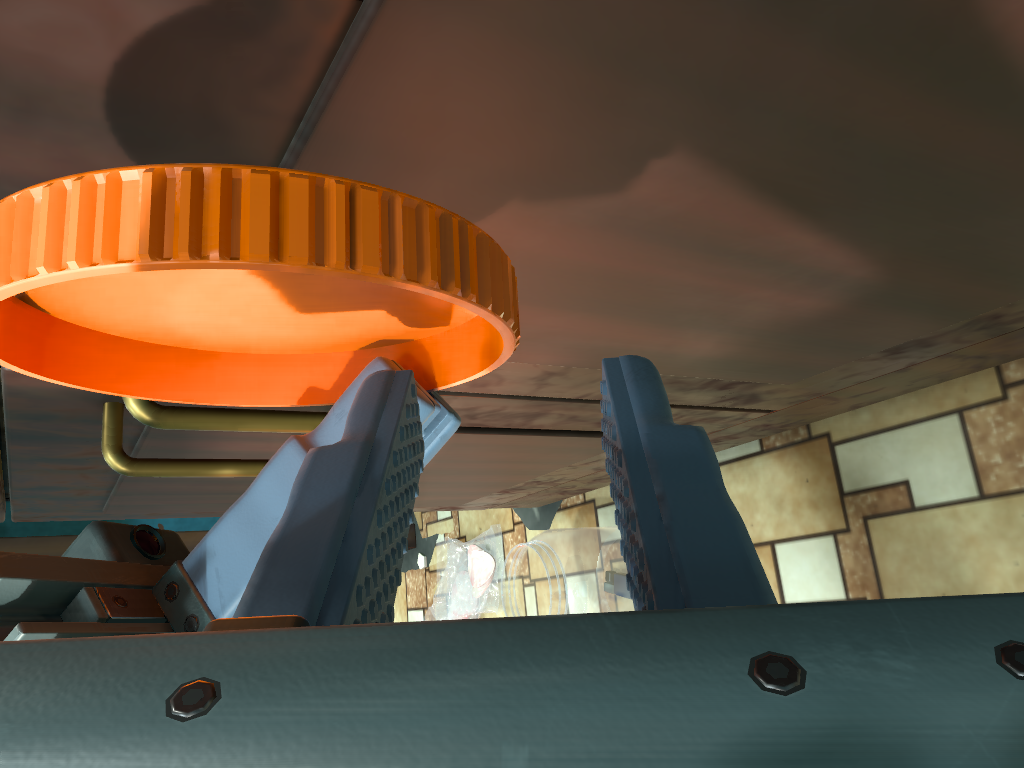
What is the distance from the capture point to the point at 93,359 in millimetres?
185

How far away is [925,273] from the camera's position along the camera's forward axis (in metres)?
0.34

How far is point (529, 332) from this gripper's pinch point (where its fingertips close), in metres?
0.20

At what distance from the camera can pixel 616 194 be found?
0.25m

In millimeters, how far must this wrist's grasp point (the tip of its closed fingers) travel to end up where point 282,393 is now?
78

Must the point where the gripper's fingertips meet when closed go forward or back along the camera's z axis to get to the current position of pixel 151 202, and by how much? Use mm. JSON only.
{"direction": "back", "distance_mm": 48}

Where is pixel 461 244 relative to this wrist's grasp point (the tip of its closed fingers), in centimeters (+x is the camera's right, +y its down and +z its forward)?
(-0.8, -2.9, -2.5)

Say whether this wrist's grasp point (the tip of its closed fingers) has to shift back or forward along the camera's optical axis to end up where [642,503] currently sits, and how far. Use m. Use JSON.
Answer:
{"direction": "back", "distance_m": 0.050}

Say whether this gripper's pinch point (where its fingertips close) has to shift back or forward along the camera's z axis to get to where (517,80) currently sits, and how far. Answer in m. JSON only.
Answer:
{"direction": "forward", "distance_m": 0.029}

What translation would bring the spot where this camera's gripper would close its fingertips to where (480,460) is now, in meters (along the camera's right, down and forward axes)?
(-0.025, 0.058, 0.488)

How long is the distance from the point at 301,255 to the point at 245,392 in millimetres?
102

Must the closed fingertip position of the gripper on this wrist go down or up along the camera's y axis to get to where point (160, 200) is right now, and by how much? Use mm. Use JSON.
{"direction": "up", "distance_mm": 31}

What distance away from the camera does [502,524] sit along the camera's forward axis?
1114mm

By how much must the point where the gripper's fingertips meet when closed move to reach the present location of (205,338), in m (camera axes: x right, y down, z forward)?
(-0.075, -0.016, 0.034)

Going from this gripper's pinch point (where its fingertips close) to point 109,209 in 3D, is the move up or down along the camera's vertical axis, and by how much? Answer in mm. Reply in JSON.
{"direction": "up", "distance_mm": 30}

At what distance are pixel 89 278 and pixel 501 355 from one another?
83mm

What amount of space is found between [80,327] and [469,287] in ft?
0.34

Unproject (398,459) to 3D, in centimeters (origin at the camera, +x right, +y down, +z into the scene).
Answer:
(-1.9, 1.3, 13.4)

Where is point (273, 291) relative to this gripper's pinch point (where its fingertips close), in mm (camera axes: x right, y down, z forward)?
(-50, -24, 4)

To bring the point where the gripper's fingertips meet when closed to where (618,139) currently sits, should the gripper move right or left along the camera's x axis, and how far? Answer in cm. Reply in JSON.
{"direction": "right", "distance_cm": 3.0}
